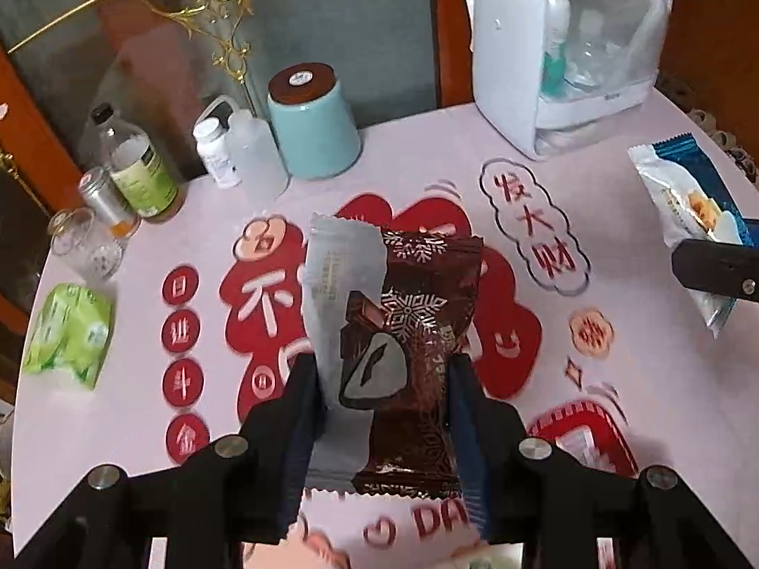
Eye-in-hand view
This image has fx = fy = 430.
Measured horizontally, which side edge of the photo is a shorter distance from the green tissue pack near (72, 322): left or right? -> left
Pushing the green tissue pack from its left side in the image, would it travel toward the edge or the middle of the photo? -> the middle
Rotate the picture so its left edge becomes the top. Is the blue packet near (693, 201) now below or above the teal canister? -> below
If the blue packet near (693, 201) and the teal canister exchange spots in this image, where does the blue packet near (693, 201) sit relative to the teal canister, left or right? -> left
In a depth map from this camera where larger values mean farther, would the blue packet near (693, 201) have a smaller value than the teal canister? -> yes
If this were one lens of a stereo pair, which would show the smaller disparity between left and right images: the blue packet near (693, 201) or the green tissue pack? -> the green tissue pack
